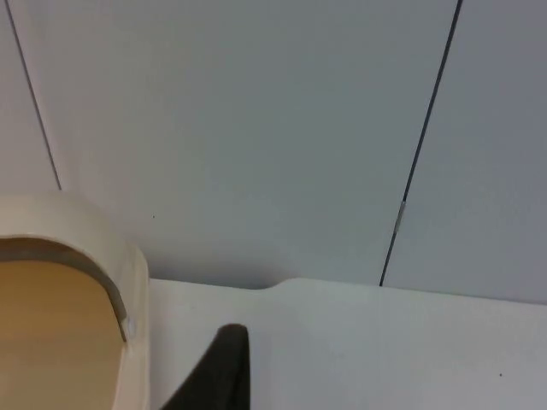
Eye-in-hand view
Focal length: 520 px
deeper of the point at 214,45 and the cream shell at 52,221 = the point at 214,45
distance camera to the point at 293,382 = 57.4 centimeters
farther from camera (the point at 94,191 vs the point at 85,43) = the point at 94,191
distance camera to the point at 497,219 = 58.4 centimeters
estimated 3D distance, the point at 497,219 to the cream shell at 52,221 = 45.7 centimeters
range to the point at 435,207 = 58.2 centimeters
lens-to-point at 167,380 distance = 57.0 centimeters
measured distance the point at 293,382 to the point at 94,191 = 32.1 centimeters
